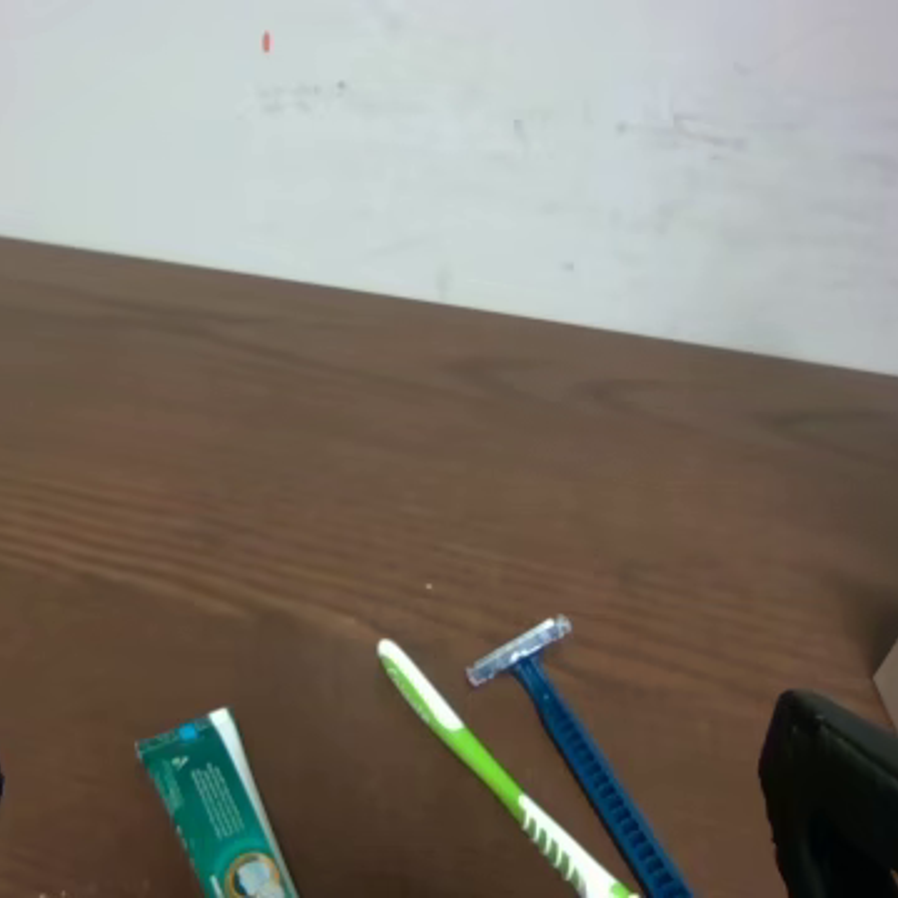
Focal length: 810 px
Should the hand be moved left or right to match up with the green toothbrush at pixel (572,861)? Right, as far as I can tell.
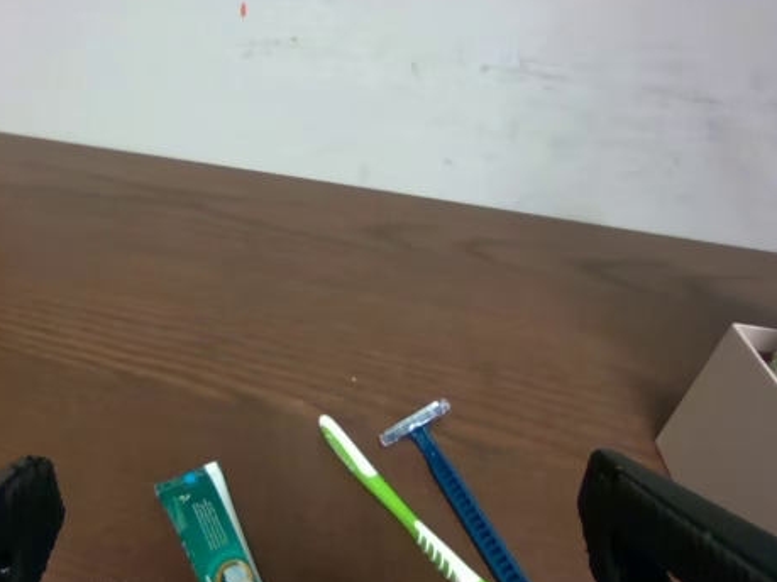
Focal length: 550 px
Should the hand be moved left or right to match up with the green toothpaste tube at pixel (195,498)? Left, as far as I can tell.
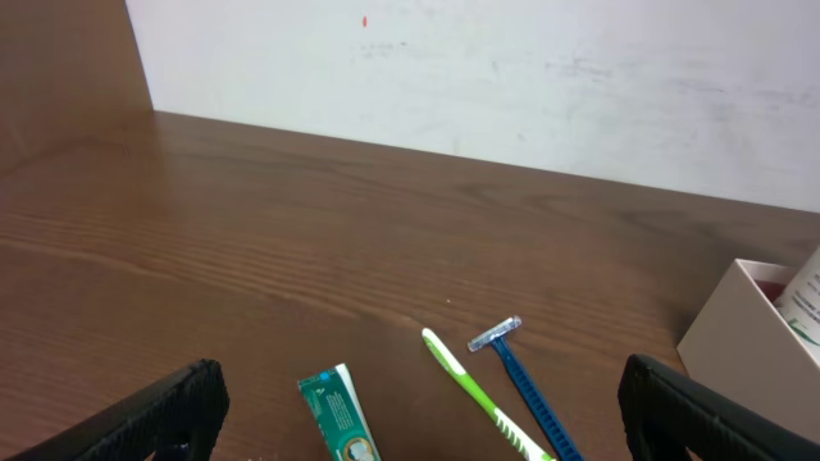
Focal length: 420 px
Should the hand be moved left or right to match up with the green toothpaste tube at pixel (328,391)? Left, as far as I can tell.
